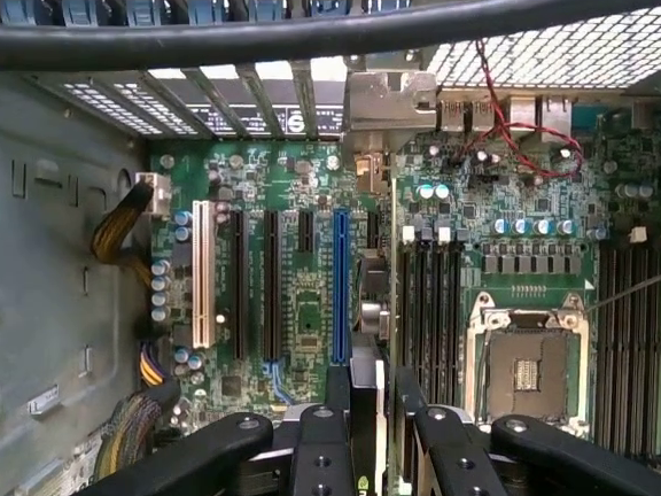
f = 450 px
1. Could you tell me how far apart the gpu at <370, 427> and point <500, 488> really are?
about 5.9 cm
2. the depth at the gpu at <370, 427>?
about 13.1 cm
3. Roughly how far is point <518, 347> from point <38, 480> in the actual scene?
about 25.4 cm
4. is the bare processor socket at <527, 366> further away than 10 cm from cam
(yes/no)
yes
